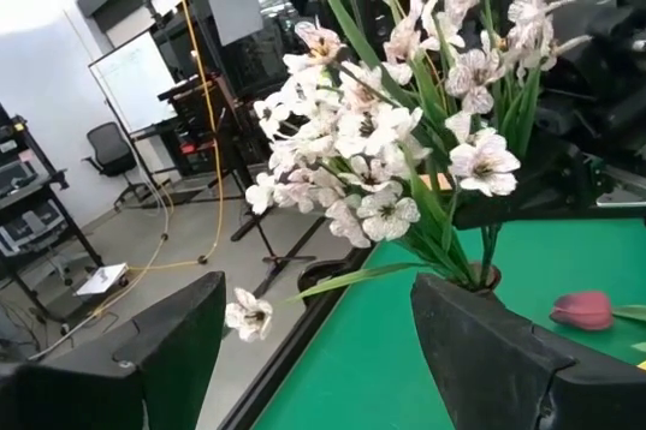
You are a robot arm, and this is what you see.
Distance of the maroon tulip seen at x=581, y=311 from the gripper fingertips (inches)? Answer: 15.0 in
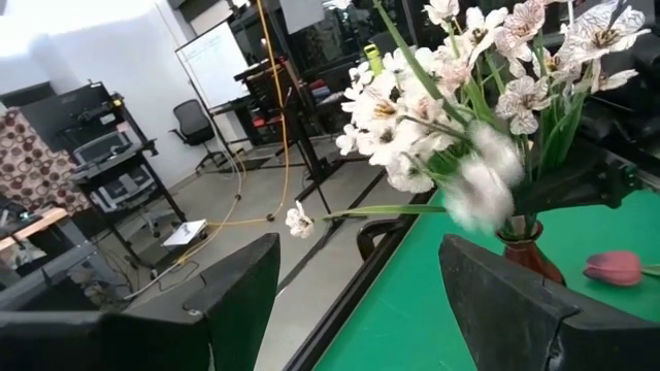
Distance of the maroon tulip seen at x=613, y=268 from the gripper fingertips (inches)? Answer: 15.2 in
